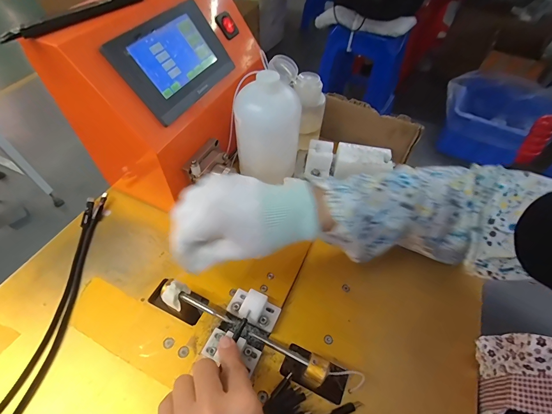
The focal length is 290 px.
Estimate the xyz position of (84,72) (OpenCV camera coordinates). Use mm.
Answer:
(-164, -115, 251)

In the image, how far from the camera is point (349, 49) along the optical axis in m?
1.239

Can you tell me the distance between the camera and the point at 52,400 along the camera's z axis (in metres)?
0.257

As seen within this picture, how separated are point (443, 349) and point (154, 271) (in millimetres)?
316

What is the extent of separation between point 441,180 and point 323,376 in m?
0.206

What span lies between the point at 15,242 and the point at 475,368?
1614mm

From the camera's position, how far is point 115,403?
0.255 m

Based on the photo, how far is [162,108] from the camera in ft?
0.968

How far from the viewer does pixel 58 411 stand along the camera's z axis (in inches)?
9.90

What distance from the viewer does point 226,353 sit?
0.806ft

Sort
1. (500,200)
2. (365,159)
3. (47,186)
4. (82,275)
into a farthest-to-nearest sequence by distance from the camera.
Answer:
1. (47,186)
2. (365,159)
3. (82,275)
4. (500,200)

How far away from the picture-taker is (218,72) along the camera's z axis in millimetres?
351

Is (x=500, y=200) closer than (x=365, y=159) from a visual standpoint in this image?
Yes

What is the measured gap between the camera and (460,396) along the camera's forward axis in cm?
26.9

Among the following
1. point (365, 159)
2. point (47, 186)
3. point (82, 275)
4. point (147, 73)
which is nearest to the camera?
point (147, 73)

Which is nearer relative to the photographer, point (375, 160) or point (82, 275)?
point (82, 275)

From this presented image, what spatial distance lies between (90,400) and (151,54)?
1.066ft

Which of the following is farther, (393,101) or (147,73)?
(393,101)

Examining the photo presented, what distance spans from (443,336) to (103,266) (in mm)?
376

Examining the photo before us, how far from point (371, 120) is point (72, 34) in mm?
378

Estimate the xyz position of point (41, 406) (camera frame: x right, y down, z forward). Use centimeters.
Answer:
(-20.4, 17.3, 25.4)

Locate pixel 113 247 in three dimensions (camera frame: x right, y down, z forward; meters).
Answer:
(-0.194, 0.049, 0.350)

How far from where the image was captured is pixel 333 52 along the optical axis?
144.0cm
